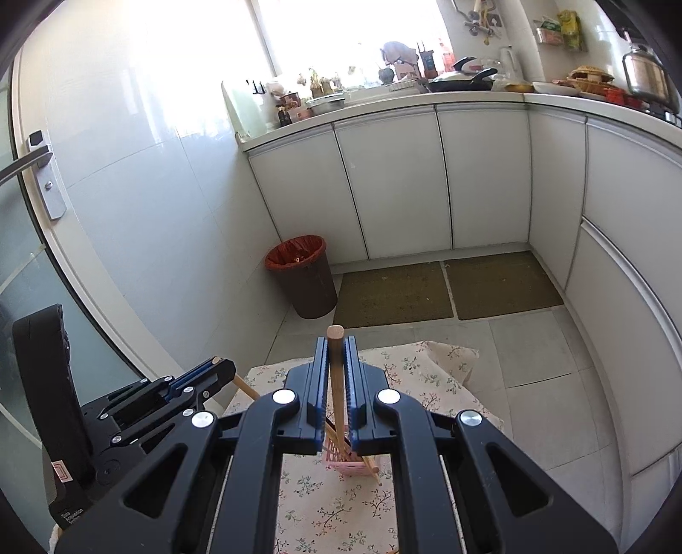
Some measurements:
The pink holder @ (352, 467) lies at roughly 337 mm from the camera.
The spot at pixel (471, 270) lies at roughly 1108 mm from the camera.
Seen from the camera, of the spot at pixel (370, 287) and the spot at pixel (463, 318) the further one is the spot at pixel (370, 287).
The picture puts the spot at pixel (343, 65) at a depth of 1169 mm.
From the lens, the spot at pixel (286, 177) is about 1058 mm away.
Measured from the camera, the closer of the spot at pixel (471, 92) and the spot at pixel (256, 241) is the spot at pixel (471, 92).
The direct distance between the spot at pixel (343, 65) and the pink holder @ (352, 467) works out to 1778 mm.
